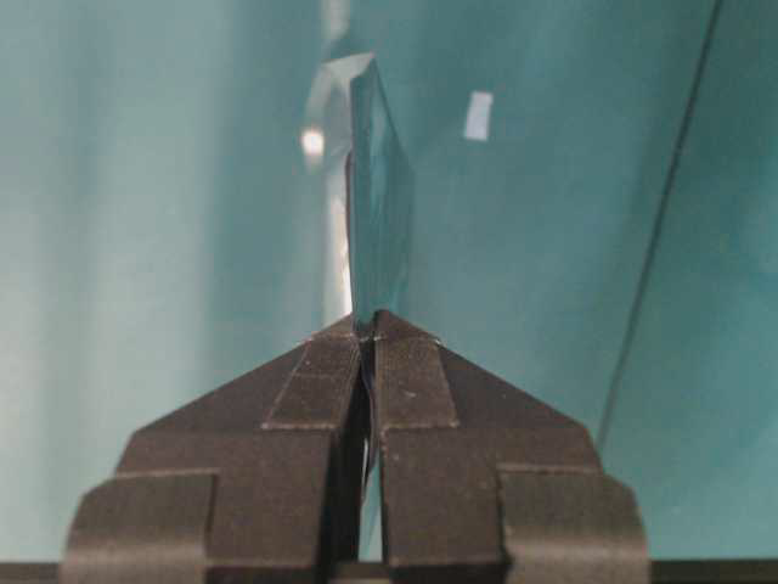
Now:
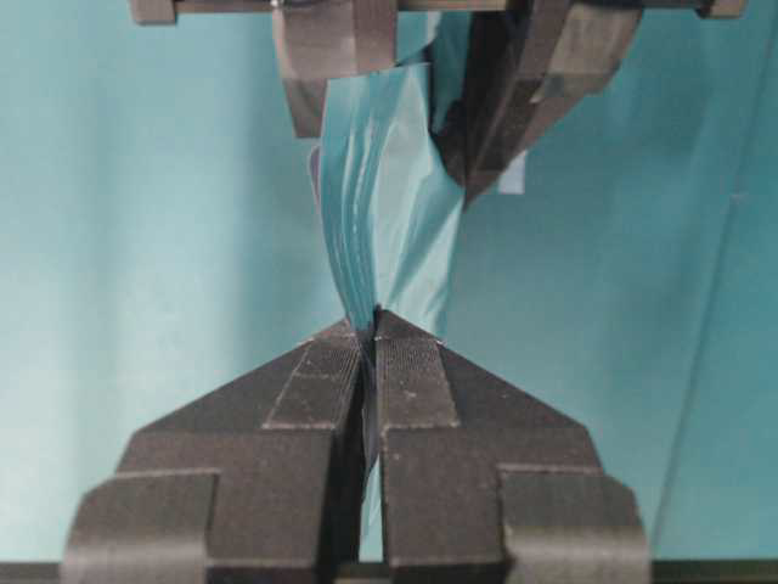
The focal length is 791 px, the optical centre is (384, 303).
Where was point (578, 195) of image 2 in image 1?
[536, 141]
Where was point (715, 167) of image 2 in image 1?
[660, 120]
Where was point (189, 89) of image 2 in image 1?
[174, 21]
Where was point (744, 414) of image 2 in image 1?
[678, 354]
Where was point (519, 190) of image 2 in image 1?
[484, 137]
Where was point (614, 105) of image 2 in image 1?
[572, 57]
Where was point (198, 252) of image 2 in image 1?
[176, 182]
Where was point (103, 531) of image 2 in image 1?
on the gripper
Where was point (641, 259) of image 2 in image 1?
[591, 205]
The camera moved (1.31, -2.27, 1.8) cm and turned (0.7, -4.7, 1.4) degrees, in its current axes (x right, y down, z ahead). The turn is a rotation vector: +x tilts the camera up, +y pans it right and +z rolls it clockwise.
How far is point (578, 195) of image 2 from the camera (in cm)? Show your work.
Same point in image 1: (536, 141)
Lens distortion: small
With the camera's turn undone = (536, 141) rotated by (-0.7, 4.7, -1.4) degrees = (600, 144)
Disparity in y = 144 - 195 = -51 px
Pixels from centre = 144 - 303 = -159 px
Depth = (focal length * move down - pixels from centre * move ahead) / disparity = (791 * (-2.27) - (-159) * 1.8) / (-51) = (-1795.57 - (-286.2)) / (-51) = -1509.37 / (-51) = 29.6 cm
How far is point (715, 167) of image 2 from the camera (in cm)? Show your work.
Same point in image 1: (660, 120)
Lens distortion: small
With the camera's turn undone = (660, 120) rotated by (-0.7, 4.7, -1.4) degrees = (730, 117)
Disparity in y = 117 - 167 = -50 px
Pixels from centre = 117 - 303 = -186 px
Depth = (focal length * move down - pixels from centre * move ahead) / disparity = (791 * (-2.27) - (-186) * 1.8) / (-50) = (-1795.57 - (-334.8)) / (-50) = -1460.77 / (-50) = 29.2 cm
